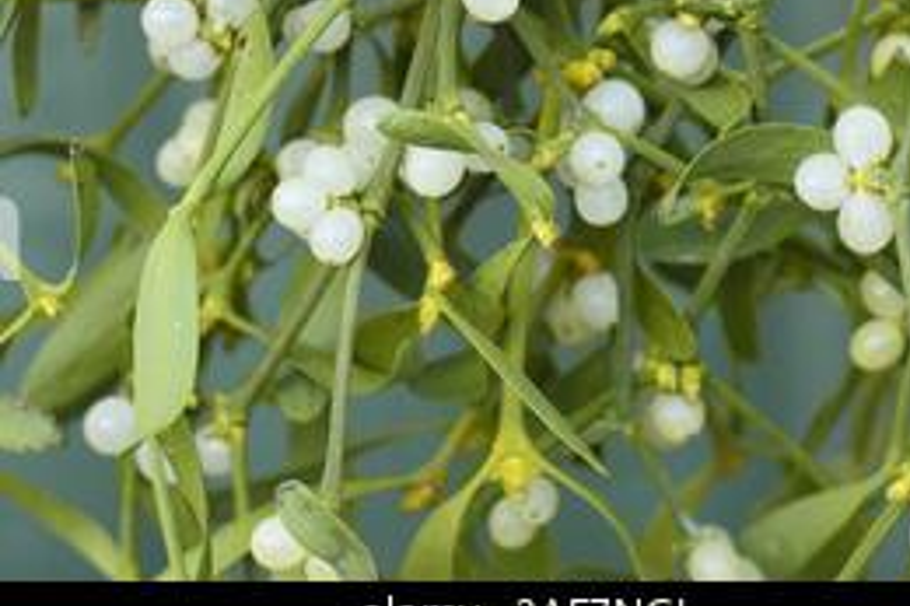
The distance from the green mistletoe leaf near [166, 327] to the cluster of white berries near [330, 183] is 4.8 cm.
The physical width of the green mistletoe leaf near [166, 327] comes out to 0.8 cm.
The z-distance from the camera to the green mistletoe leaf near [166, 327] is 58.0 cm.
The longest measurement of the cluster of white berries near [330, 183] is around 2.4 cm.
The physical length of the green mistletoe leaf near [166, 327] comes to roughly 3.1 cm.
